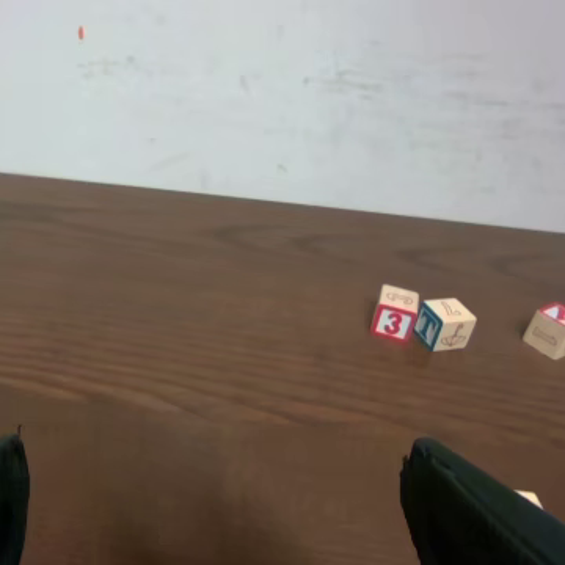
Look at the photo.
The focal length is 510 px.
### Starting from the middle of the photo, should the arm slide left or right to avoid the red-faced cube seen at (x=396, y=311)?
left

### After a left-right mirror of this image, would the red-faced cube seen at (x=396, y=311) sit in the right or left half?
left

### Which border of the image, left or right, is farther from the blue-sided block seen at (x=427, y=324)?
left

